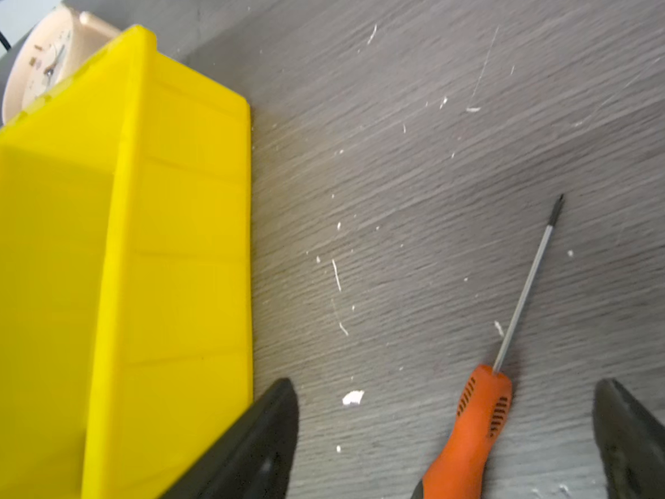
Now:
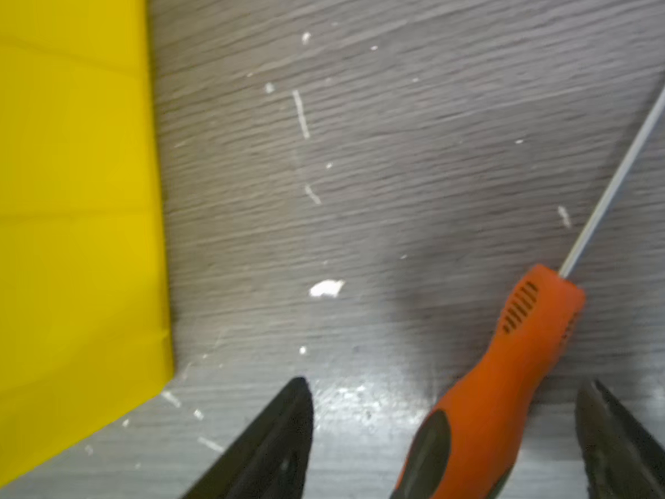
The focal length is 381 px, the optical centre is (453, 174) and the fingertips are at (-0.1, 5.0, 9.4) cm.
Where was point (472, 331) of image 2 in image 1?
[447, 422]
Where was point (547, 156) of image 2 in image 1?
[483, 287]
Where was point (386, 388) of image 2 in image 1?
[394, 476]
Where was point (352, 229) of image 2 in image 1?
[368, 351]
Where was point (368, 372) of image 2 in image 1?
[382, 463]
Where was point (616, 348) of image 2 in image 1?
[543, 426]
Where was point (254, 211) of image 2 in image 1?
[308, 344]
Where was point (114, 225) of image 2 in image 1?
[225, 360]
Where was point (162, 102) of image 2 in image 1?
[256, 275]
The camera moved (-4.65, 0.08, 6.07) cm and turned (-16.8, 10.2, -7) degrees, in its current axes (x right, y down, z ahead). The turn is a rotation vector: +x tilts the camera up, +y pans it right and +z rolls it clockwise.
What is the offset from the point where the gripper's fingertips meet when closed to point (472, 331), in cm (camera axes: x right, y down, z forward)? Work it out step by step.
Same point in image 1: (447, 422)
Lens distortion: small
With the camera's turn undone = (447, 422) rotated by (16.8, -10.2, 7) degrees = (362, 283)
Disparity in x = 362 - 472 = -110 px
Pixels from centre = 362 - 453 = -91 px
Depth = (focal length * move right - pixels from centre * move ahead) / disparity = (381 * (-4.65) - (-91) * 6.07) / (-110) = (-1771.65 - (-552.37)) / (-110) = -1219.28 / (-110) = 11.1 cm
Right of the camera: about 0.6 cm
Down from the camera: about 4.3 cm
From the fingertips = (right, down, depth) - fingertips = (0.6, 4.3, 11.1) - (-0.1, 5.0, 9.4) = (0.7, -0.7, 1.7) cm
Between the fingers? no
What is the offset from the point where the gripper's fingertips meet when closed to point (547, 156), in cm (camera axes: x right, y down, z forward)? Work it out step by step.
Same point in image 1: (483, 287)
Lens distortion: small
With the camera's turn undone = (483, 287) rotated by (16.8, -10.2, 7) degrees = (408, 171)
Disparity in x = 408 - 547 = -139 px
Pixels from centre = 408 - 453 = -45 px
Depth = (focal length * move right - pixels from centre * move ahead) / disparity = (381 * (-4.65) - (-45) * 6.07) / (-139) = (-1771.65 - (-273.15)) / (-139) = -1498.5 / (-139) = 10.8 cm
Right of the camera = (x - centre x) * depth / focal length = (547 - 453) * 10.8 / 381 = 2.7 cm
Down from the camera = (y - centre y) * depth / focal length = (156 - 174) * 10.8 / 381 = -0.5 cm
From the fingertips = (right, down, depth) - fingertips = (2.7, -0.5, 10.8) - (-0.1, 5.0, 9.4) = (2.8, -5.5, 1.4) cm
Between the fingers? no
